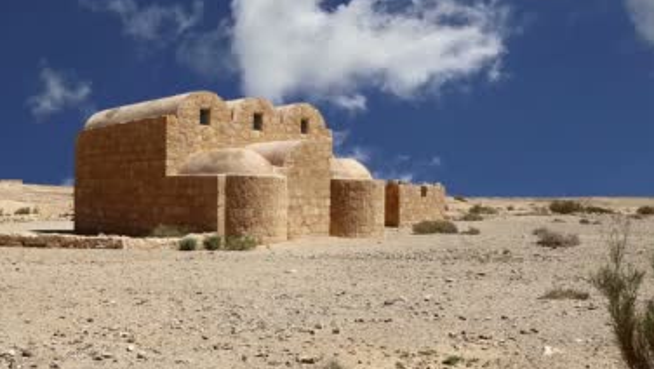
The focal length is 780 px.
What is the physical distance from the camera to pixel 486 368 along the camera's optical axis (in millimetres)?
6075

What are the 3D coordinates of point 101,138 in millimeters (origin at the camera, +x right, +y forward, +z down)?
(-6217, 21455, -1271)

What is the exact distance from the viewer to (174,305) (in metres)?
8.36

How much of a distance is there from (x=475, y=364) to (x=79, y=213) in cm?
1781

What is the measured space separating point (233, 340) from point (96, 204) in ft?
51.0

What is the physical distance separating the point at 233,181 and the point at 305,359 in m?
11.6

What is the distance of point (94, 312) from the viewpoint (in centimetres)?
788

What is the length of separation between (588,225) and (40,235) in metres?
19.2

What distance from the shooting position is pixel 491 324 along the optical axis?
24.9 ft

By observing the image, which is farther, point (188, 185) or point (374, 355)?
point (188, 185)

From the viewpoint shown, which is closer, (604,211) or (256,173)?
(256,173)

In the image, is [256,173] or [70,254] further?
[256,173]

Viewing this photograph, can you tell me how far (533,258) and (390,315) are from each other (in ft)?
22.1

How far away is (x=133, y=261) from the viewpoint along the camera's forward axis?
40.9 feet

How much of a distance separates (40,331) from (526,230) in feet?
62.6

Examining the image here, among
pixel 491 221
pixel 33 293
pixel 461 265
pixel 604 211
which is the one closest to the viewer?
pixel 33 293

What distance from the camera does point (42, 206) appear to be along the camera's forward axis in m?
42.2

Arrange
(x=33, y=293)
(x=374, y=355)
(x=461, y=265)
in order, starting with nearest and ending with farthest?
(x=374, y=355) < (x=33, y=293) < (x=461, y=265)

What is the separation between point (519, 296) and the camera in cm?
936

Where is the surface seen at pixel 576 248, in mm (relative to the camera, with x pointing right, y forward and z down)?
(5179, 16443, 1322)

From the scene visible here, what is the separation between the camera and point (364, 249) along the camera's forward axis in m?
16.1

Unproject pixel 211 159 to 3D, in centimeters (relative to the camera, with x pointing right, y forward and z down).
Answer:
(-276, 1863, -60)

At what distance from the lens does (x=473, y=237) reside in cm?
2010
